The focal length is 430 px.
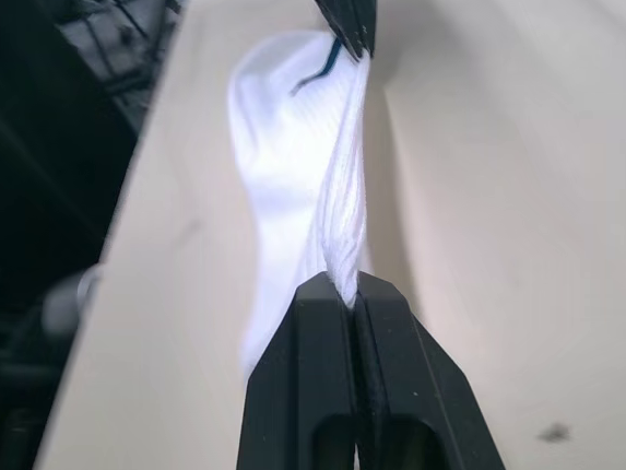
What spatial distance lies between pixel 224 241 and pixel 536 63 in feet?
0.533

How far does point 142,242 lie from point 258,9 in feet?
0.657

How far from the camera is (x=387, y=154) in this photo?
0.187 m

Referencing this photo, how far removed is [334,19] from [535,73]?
9.3 centimetres

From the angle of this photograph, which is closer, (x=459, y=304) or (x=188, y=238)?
(x=459, y=304)

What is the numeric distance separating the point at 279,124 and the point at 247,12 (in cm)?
15.0

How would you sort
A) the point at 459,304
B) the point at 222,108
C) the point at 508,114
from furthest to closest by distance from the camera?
1. the point at 222,108
2. the point at 508,114
3. the point at 459,304

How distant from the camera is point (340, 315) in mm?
73

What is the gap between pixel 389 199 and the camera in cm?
17.3

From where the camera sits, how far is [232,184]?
8.13 inches

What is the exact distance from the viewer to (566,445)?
11.3 centimetres

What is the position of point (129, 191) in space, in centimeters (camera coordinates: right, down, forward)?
(-9.9, -2.3, 22.7)

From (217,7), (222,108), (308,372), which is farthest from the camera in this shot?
(217,7)

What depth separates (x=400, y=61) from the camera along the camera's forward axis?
22.3 centimetres

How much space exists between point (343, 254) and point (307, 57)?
0.166 metres

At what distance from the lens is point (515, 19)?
0.714ft

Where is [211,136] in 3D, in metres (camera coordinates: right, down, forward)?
(-0.056, -0.054, 0.235)

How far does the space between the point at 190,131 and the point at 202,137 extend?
1.2 centimetres

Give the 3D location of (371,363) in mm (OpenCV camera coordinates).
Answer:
(9, 20, 65)

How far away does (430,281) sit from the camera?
14.7 cm

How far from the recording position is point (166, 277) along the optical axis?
18.4 centimetres

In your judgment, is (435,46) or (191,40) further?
(191,40)
